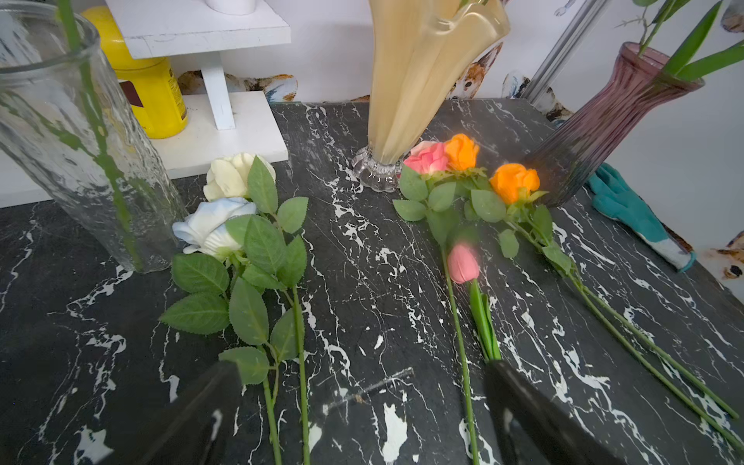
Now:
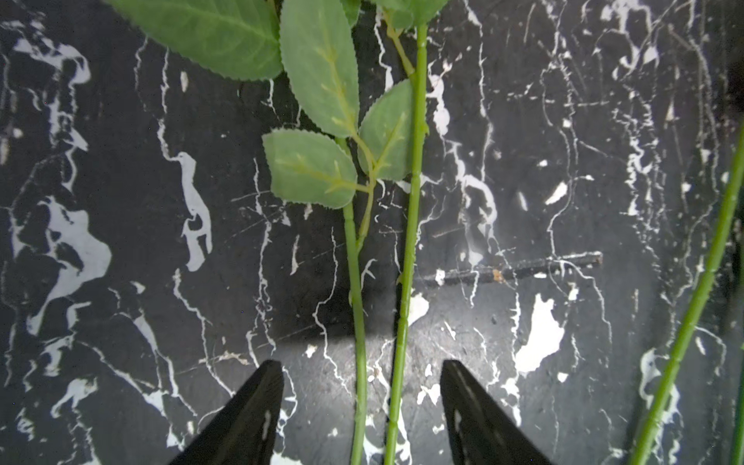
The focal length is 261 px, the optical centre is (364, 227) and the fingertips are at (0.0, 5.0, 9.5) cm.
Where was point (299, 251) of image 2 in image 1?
[238, 418]
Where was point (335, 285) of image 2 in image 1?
[261, 434]
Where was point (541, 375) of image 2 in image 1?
[402, 461]
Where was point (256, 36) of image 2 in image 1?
[218, 313]
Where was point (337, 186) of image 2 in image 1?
[258, 370]
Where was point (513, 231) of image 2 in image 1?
[361, 369]
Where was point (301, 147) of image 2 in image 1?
[238, 355]
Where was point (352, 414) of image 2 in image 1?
out of view
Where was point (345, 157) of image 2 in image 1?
[261, 354]
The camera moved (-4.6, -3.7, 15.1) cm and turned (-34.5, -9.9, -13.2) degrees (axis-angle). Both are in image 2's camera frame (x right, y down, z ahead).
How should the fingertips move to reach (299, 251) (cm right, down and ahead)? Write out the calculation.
Same point in image 1: (238, 418)
Lens distortion: small, but non-square pixels can throw off triangulation
Depth by eye ~ 12.9 cm
Right of the camera = (x - centre x) * depth / focal length = (299 - 364) * 12.9 / 261 = -3.2 cm
Down from the camera = (y - centre y) * depth / focal length = (251 - 227) * 12.9 / 261 = 1.2 cm
From the fingertips = (right, down, depth) - fingertips = (-3.2, 1.2, 12.9) - (0.0, 5.0, 9.5) = (-3.2, -3.8, 3.4) cm
Between the fingers? no
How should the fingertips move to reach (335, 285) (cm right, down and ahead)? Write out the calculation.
Same point in image 1: (261, 434)
Lens distortion: small, but non-square pixels can throw off triangulation
Depth by eye ~ 13.2 cm
Right of the camera = (x - centre x) * depth / focal length = (335 - 364) * 13.2 / 261 = -1.5 cm
Down from the camera = (y - centre y) * depth / focal length = (285 - 227) * 13.2 / 261 = 2.9 cm
From the fingertips = (right, down, depth) - fingertips = (-1.5, 2.9, 13.2) - (0.0, 5.0, 9.5) = (-1.5, -2.1, 3.7) cm
Between the fingers? no
